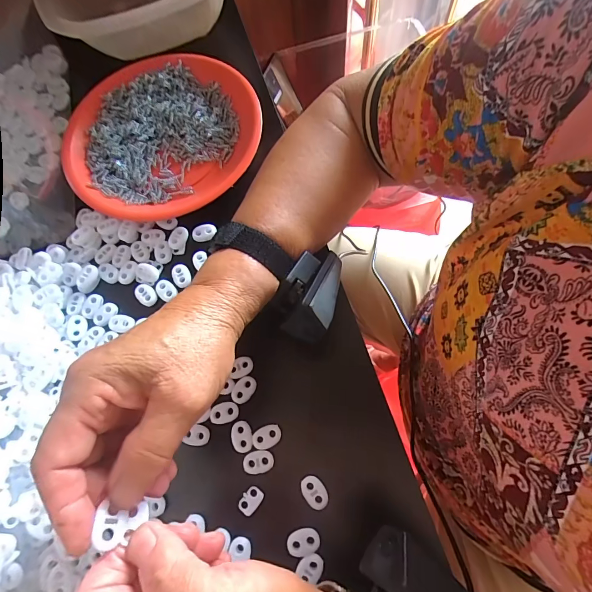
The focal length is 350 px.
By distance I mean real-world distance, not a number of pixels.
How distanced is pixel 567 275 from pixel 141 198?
0.341 metres

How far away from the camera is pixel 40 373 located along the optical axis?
282 millimetres

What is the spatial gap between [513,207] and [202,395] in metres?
0.214

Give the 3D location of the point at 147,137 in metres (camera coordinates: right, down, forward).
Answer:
(-0.151, -0.161, 0.359)

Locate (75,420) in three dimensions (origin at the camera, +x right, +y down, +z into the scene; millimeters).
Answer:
(-101, 57, 161)

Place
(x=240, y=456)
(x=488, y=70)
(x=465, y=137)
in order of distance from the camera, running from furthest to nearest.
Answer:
(x=240, y=456)
(x=465, y=137)
(x=488, y=70)

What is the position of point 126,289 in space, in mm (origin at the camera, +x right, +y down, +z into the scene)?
(-152, -6, 317)

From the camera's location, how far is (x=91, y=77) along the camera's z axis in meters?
0.412

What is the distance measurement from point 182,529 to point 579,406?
222 millimetres

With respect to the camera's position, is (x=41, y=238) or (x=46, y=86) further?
(x=46, y=86)

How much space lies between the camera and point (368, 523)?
0.827ft

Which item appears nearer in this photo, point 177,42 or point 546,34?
point 546,34

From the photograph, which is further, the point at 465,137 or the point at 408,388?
the point at 408,388

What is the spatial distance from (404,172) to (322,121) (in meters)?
0.075

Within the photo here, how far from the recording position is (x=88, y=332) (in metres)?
0.306

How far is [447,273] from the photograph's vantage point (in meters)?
0.336

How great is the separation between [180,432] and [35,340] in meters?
0.202

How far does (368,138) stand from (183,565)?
29.2 cm

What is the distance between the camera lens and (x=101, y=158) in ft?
1.140

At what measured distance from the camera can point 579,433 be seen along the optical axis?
187 millimetres

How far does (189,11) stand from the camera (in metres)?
0.345

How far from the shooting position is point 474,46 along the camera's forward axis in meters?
0.198

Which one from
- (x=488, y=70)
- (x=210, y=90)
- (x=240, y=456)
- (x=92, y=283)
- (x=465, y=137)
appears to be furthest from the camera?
(x=210, y=90)
